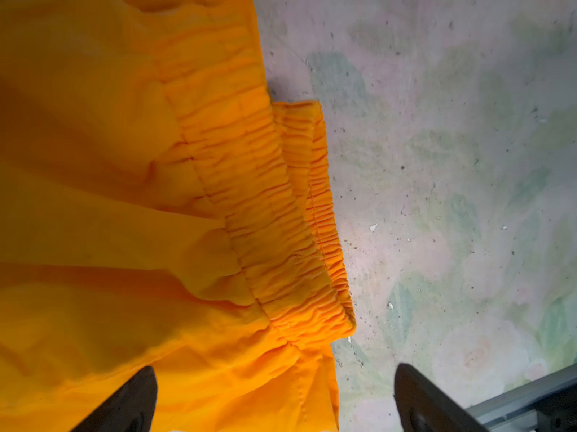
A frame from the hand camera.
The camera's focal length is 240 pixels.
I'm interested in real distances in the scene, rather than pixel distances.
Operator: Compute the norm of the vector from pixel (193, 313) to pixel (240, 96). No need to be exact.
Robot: 10 centimeters
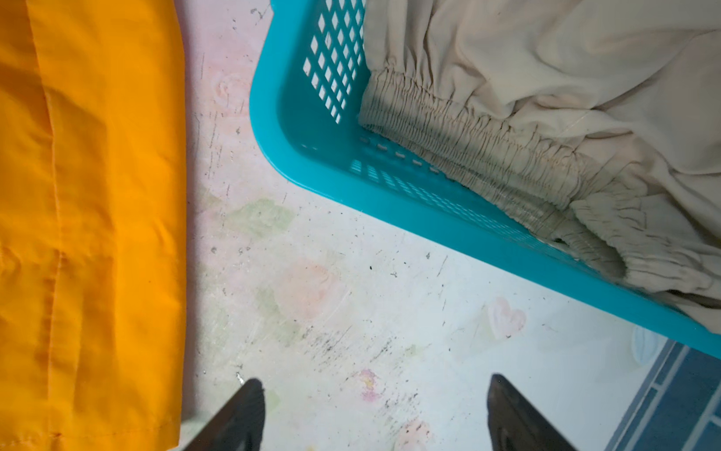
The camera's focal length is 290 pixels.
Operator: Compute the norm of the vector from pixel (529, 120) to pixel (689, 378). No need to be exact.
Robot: 30 centimeters
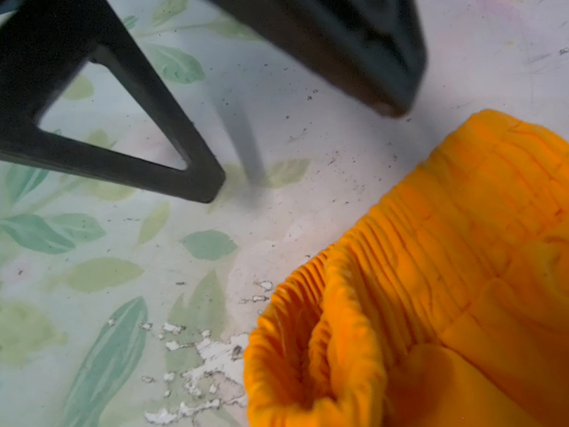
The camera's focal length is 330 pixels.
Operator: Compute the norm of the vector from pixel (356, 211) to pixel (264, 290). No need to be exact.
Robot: 6 centimeters
